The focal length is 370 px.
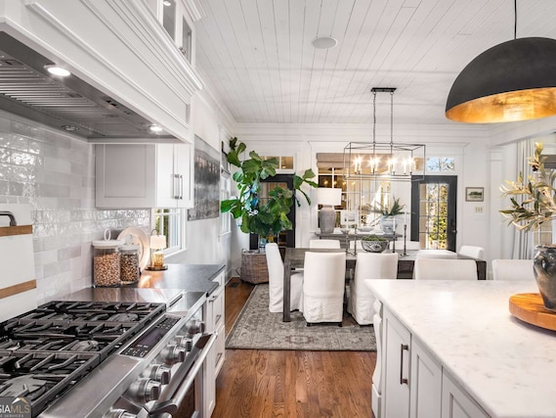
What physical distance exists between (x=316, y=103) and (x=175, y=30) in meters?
3.57

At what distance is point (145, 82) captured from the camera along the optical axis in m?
1.53

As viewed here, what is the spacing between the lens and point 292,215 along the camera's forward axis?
22.6 feet

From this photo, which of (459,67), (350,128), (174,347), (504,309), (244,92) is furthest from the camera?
(350,128)

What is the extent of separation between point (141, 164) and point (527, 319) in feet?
6.77

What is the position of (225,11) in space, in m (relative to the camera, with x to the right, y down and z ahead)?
(-0.41, -1.54, 2.87)

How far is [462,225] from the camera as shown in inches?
269

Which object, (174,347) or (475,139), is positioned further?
(475,139)

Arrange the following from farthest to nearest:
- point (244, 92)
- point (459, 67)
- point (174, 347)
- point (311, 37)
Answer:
1. point (244, 92)
2. point (459, 67)
3. point (311, 37)
4. point (174, 347)

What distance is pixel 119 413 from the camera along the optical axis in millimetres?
948

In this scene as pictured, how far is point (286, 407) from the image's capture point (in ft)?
8.24

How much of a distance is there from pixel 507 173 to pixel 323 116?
12.1ft

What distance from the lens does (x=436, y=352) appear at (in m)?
1.24

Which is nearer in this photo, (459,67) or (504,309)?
(504,309)

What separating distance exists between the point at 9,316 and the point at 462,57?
4.17 m

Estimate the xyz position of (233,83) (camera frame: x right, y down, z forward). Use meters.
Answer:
(-0.57, -1.58, 4.64)

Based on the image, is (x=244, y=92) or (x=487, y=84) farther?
(x=244, y=92)

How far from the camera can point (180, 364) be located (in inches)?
57.0

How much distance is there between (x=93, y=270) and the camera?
2.12 m

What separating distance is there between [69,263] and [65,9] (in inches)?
52.9

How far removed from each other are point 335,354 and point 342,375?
1.34 ft

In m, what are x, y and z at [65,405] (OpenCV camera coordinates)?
(-0.49, 0.45, 0.85)

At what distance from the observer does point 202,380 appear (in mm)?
2004
